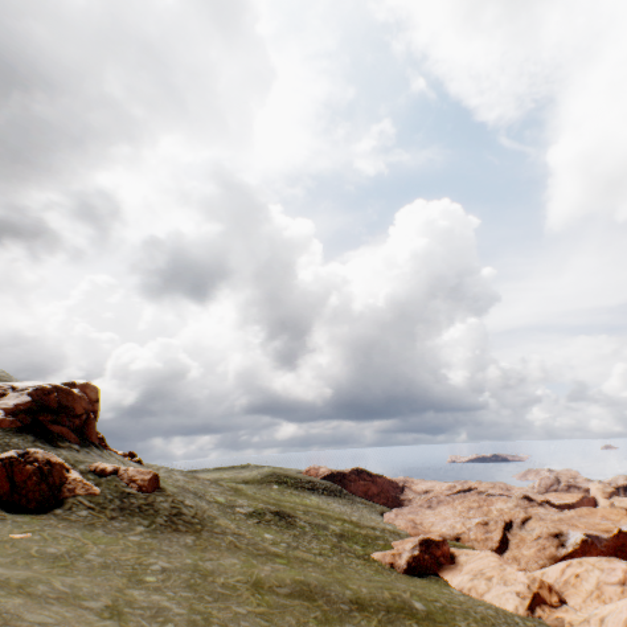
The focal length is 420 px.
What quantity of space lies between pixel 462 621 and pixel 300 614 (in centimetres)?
1134

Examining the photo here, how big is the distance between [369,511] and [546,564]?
29.1 meters

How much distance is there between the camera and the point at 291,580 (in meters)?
25.2

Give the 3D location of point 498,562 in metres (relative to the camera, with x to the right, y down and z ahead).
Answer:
(18.35, 24.88, 38.67)

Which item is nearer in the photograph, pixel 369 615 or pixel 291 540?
pixel 369 615

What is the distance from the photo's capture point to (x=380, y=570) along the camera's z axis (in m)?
36.2

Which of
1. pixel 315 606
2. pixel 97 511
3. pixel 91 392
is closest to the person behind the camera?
pixel 315 606

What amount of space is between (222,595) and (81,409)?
86.7 feet

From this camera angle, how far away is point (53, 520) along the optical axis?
26.1m

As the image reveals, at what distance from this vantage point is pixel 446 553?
44637 mm

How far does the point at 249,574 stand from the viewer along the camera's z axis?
24.6 meters

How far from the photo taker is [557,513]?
66.3 metres

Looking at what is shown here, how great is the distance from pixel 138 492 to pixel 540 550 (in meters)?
48.2

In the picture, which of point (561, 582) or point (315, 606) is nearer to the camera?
point (315, 606)

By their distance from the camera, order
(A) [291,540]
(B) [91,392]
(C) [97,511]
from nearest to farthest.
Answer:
(C) [97,511] < (A) [291,540] < (B) [91,392]

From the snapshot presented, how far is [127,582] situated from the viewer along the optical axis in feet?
65.6

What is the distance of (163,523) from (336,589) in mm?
13118

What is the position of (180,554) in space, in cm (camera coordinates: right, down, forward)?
(-791, 1489, 2588)

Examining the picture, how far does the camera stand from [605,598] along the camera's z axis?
32286 mm

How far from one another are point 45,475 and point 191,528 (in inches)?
401

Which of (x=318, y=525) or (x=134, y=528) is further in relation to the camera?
(x=318, y=525)

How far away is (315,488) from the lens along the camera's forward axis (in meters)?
75.1

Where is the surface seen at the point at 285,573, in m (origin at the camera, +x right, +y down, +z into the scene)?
(-1.67, 16.81, 26.42)
